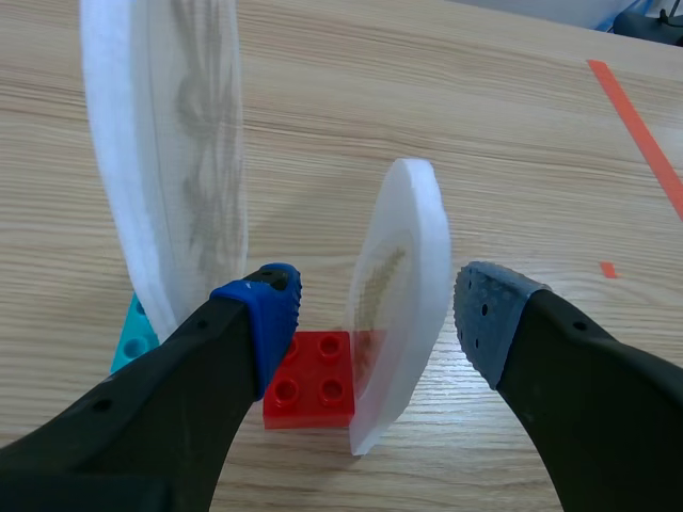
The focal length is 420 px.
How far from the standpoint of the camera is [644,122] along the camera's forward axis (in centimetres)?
33.5

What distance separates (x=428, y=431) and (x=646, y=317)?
14.3cm

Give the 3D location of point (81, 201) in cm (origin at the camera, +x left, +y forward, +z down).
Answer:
(12.8, 20.1, -3.1)

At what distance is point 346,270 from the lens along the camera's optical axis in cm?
20.5

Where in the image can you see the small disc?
(400, 300)

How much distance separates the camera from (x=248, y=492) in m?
0.148

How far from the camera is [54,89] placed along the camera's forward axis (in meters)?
0.237

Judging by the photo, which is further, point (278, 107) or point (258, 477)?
point (278, 107)

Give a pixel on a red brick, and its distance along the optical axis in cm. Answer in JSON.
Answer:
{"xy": [310, 393], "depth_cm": 15.1}

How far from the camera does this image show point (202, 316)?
3.87 inches

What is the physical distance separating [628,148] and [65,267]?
368mm

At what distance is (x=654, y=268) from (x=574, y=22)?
1.583 meters

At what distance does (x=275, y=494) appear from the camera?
5.85 inches

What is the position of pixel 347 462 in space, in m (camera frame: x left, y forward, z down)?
(-0.001, 0.158, 0.075)

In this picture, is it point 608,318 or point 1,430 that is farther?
point 608,318

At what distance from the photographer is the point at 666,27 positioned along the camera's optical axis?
1295 mm

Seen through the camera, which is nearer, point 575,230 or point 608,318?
point 608,318

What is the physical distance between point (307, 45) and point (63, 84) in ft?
0.529

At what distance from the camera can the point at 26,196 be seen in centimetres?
19.7
